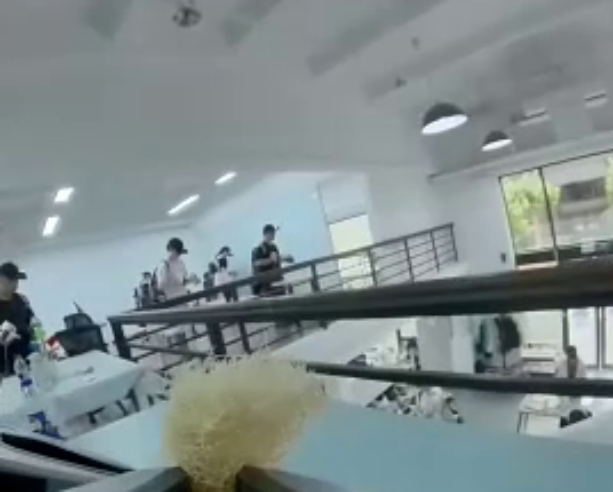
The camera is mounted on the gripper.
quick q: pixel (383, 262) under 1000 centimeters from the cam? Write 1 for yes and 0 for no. 1
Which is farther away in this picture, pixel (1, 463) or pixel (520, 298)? Pixel (520, 298) is farther.
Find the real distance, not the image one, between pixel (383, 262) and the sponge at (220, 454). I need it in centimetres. About 615 centimeters apart.
